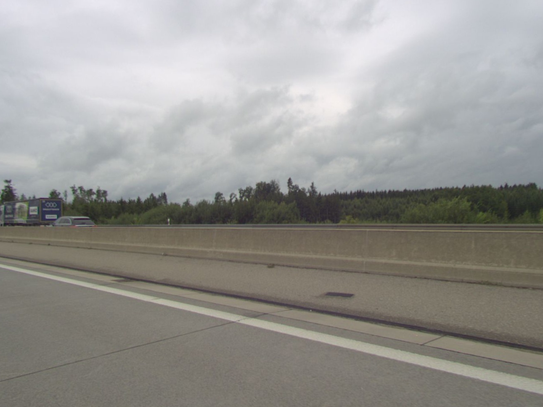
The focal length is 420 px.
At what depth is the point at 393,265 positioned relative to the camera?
8.21 meters

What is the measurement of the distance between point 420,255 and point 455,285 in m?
0.88

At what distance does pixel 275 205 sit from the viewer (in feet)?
220

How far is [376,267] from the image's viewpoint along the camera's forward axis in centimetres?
843

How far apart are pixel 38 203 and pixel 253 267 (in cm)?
4798

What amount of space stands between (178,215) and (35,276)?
68.9m

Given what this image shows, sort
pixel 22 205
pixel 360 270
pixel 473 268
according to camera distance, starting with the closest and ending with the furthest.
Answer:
1. pixel 473 268
2. pixel 360 270
3. pixel 22 205

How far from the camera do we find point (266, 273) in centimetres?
966

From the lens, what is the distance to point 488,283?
699 centimetres

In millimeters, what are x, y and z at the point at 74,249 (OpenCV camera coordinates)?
(-8597, 1946, 18345)

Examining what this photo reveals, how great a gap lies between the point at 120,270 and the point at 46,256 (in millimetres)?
6768

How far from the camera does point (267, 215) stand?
65.7 m

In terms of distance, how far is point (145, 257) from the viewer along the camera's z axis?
1380 centimetres

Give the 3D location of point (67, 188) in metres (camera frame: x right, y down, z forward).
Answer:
(-24.16, -1.67, 49.96)

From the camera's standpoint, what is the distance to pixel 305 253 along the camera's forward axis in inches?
385

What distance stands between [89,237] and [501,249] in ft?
51.7

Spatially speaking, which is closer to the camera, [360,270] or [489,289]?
[489,289]

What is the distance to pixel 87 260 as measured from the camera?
48.5ft

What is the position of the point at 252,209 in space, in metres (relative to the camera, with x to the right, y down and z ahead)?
(-3.24, 1.00, 72.64)

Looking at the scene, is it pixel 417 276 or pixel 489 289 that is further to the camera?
pixel 417 276

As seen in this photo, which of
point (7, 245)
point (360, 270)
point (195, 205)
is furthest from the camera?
point (195, 205)

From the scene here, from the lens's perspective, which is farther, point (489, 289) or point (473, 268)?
point (473, 268)

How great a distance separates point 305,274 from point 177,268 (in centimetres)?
393
